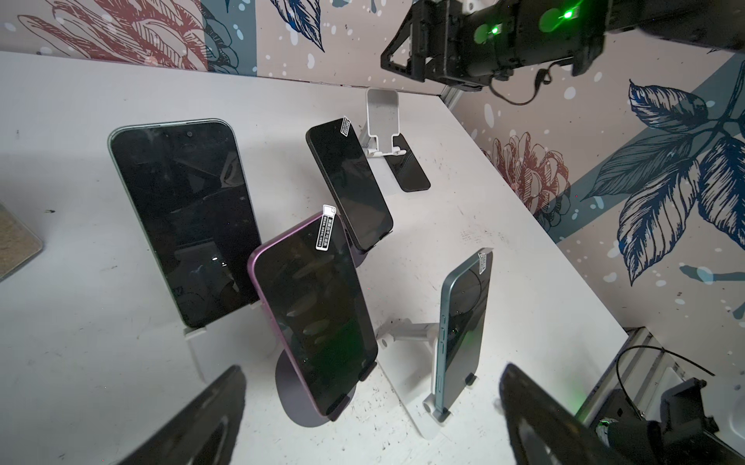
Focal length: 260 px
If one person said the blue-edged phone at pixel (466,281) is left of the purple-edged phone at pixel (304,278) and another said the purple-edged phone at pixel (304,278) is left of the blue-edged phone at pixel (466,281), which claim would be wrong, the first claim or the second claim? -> The first claim
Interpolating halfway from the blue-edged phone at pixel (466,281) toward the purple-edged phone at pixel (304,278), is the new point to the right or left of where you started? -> Left
